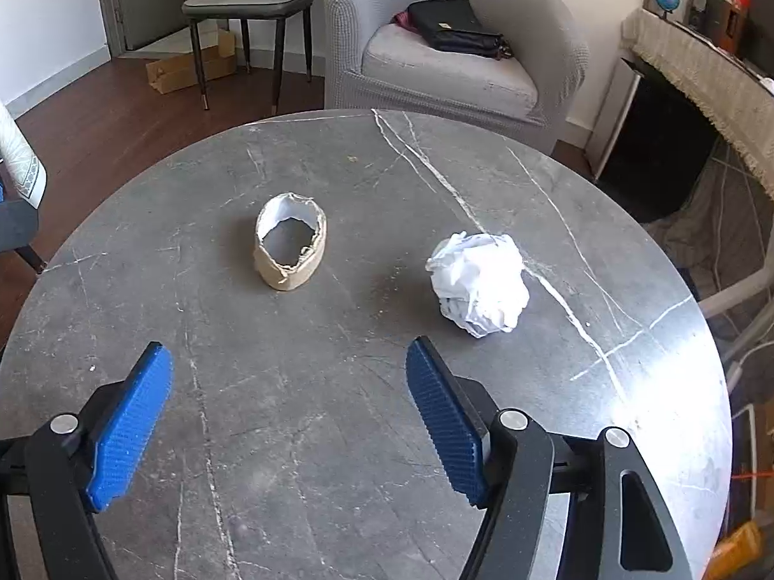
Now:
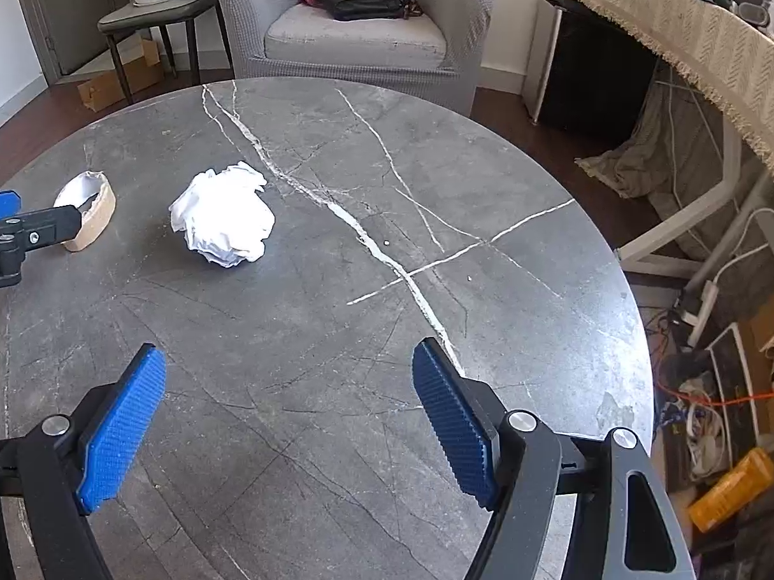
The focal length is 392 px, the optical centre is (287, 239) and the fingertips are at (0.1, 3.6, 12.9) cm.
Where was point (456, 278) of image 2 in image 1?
[632, 361]
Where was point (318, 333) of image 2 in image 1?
[554, 406]
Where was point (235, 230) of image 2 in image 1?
[509, 307]
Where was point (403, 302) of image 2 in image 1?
[604, 380]
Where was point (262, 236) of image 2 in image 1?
[519, 313]
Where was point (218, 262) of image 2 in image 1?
[472, 332]
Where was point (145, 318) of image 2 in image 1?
[399, 387]
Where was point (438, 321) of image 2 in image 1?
[626, 399]
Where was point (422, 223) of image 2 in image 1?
[607, 308]
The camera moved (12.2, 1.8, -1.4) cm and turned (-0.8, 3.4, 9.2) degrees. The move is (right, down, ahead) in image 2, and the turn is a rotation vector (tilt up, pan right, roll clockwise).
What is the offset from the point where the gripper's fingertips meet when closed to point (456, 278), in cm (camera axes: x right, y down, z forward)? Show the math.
Match in image 1: (632, 361)
Lens distortion: too large to triangulate
Depth ≈ 18.5 cm
Right of the camera ≈ 8.6 cm
Down from the camera ≈ 2.0 cm
Offset = (right, down, depth) − fingertips = (8.6, 2.0, 18.5) − (0.1, 3.6, 12.9) = (8.5, -1.6, 5.6) cm
Between the fingers? no
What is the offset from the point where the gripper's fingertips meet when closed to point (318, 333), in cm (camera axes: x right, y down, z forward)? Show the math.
Match in image 1: (554, 406)
Lens distortion: too large to triangulate
Depth ≈ 17.2 cm
Right of the camera = (x − centre x) × depth / focal length = (318 − 287) × 17.2 / 392 = 1.4 cm
Down from the camera = (y − centre y) × depth / focal length = (333 − 239) × 17.2 / 392 = 4.1 cm
Offset = (right, down, depth) − fingertips = (1.4, 4.1, 17.2) − (0.1, 3.6, 12.9) = (1.3, 0.5, 4.3) cm
Between the fingers? no
